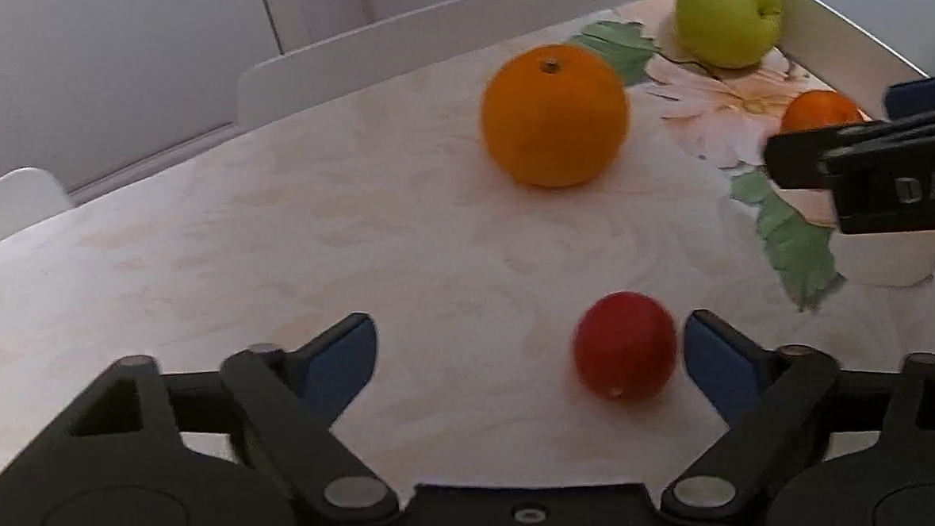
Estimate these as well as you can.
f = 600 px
> need width of the large orange
Report lengths in meters. Roughly is fine.
0.06 m.
> How distant is the green apple located at (729, 13) from the white cup located at (888, 257)? Report lengths in meters. Roughly is fine.
0.13 m.
> Could you work out the distance between the large orange located at (555, 116) and the small red fruit located at (624, 356)? Report lengths in meters. Roughly is fine.
0.09 m.
